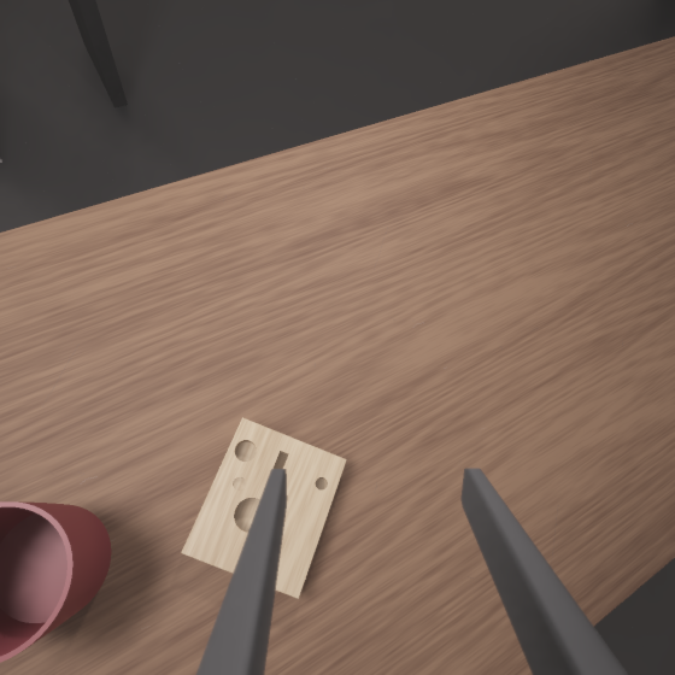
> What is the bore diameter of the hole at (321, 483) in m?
0.012
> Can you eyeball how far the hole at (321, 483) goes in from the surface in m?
0.013
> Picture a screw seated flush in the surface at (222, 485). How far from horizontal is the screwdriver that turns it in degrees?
90
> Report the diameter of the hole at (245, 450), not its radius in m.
0.020
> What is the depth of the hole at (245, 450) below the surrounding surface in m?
0.014
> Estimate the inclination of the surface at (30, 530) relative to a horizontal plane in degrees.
0
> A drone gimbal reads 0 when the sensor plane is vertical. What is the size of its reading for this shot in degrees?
68
